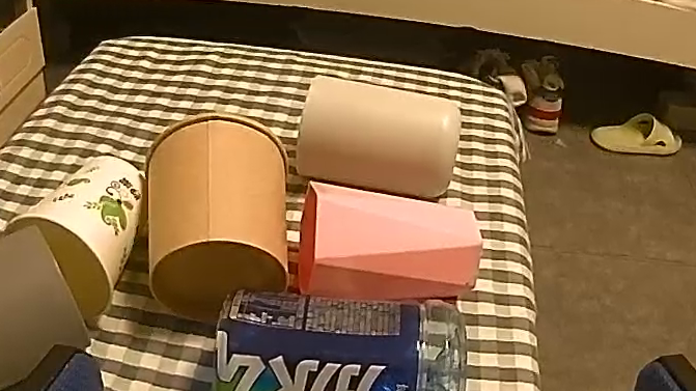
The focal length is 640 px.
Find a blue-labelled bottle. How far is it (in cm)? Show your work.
Position in the image: (316, 364)
Edges: (217, 361), (466, 376)
Apparent span = sqrt((466 - 217)^2 + (376 - 361)^2) = 249 px
Actual span: about 10.6 cm
Distance from the camera = focal length * actual span / apparent span = 640 * 10.6 / 249 = 27.2 cm
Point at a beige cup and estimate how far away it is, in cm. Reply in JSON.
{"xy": [91, 219], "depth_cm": 31.4}
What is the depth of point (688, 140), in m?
1.554
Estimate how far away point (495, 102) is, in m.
0.566
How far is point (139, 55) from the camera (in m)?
0.569
